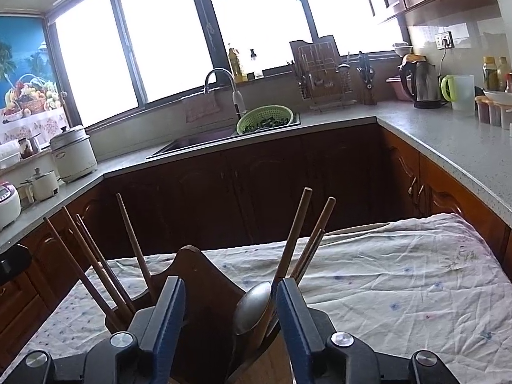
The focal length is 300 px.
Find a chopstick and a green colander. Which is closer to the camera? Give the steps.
Chopstick: at (126, 222), depth ≈ 27.9 cm
Green colander: at (278, 112), depth ≈ 150.7 cm
Comparison: 27.9 < 150.7
Closer: chopstick
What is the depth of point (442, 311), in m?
0.273
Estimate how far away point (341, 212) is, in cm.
133.0
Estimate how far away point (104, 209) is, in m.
1.513
